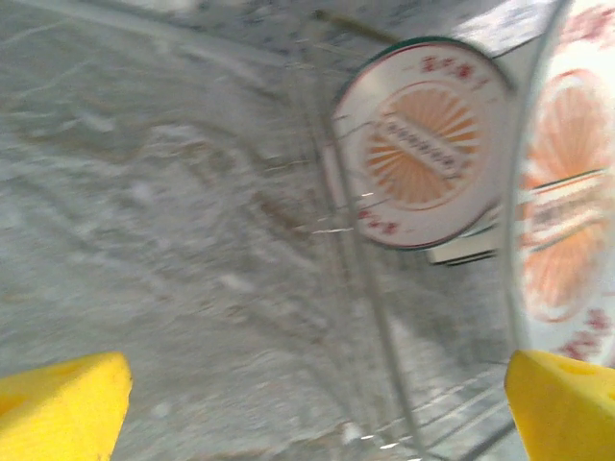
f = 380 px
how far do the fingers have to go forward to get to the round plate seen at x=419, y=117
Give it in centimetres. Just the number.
30.9
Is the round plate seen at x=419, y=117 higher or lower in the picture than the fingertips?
higher
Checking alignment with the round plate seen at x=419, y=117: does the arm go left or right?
right
